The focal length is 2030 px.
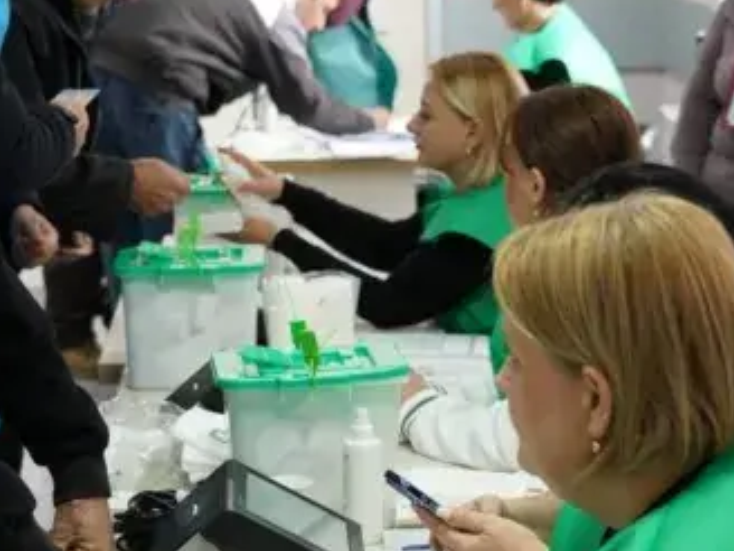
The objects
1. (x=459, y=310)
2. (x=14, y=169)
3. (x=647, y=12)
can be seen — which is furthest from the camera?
(x=647, y=12)

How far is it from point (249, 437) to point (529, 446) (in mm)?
1182

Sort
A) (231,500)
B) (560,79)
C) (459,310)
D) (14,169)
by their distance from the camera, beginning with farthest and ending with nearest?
(560,79) → (459,310) → (14,169) → (231,500)

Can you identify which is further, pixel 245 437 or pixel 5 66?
pixel 5 66

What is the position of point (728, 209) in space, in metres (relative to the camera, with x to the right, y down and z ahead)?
(0.38, -0.07, 2.18)

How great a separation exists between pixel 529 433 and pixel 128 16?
3754mm

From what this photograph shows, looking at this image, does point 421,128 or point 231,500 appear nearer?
point 231,500

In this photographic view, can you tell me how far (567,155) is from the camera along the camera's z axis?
3054mm

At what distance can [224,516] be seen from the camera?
2.26 meters

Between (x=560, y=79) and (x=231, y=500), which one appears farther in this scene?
(x=560, y=79)

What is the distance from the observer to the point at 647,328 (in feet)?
4.72

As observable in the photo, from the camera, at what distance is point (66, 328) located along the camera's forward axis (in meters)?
5.87

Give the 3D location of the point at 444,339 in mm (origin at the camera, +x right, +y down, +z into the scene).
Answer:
(147, 122, 3901)

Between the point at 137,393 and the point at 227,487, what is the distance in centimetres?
129

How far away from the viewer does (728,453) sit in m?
1.49

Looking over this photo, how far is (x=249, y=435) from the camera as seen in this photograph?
8.77 feet

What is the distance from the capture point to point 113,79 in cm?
515

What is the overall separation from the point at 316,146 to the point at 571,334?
4071mm

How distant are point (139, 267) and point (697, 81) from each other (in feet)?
7.05

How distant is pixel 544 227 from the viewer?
1.51 m

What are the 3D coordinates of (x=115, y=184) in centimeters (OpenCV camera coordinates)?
(-51, -18, 411)

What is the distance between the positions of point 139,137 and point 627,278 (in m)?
3.81

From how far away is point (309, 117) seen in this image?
5542 millimetres
